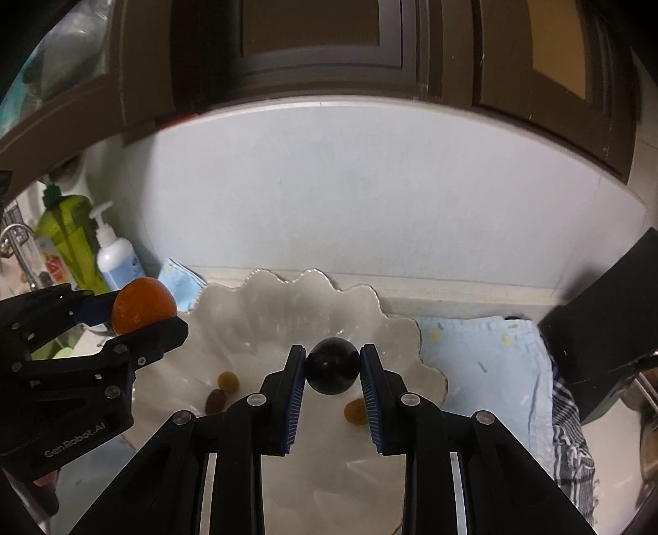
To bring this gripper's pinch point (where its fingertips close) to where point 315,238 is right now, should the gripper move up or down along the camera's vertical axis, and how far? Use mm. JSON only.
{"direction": "up", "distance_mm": 84}

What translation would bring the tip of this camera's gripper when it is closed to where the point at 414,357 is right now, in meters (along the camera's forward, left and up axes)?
(0.076, -0.070, -0.028)

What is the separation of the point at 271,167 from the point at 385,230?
12.9 centimetres

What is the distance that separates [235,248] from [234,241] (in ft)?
0.033

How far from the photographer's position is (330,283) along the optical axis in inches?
11.66

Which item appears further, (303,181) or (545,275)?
(545,275)

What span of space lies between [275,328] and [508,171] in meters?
0.301

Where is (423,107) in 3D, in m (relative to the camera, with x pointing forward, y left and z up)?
(0.174, -0.080, 0.155)

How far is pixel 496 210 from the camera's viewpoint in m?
0.216

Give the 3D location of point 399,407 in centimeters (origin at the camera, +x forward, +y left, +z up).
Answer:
(7.1, -2.1, -3.9)

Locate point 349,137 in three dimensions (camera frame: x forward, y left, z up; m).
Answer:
(0.193, -0.015, 0.126)

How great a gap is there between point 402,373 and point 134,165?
376 mm

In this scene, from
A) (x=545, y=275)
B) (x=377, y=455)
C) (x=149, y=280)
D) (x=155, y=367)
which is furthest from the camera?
(x=545, y=275)

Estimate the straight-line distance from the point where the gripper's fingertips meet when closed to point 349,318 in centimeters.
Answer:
13.3

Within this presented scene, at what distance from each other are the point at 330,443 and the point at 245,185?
25.8cm

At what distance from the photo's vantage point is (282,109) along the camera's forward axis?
180mm

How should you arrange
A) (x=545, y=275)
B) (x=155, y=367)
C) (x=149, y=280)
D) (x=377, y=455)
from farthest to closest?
(x=545, y=275) → (x=155, y=367) → (x=377, y=455) → (x=149, y=280)

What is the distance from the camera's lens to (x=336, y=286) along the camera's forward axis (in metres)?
0.296

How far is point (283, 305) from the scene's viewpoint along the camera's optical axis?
0.924 feet

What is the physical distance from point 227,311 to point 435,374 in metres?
0.223

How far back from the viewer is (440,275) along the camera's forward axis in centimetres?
28.1

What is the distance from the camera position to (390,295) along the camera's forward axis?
290mm

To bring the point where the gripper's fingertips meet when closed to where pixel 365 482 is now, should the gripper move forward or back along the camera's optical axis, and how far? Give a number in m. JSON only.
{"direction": "forward", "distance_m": 0.024}

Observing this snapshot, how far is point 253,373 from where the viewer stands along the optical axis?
0.818 feet

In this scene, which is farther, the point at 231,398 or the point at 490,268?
the point at 490,268

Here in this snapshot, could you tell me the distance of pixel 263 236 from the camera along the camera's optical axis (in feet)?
0.889

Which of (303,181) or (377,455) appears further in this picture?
(303,181)
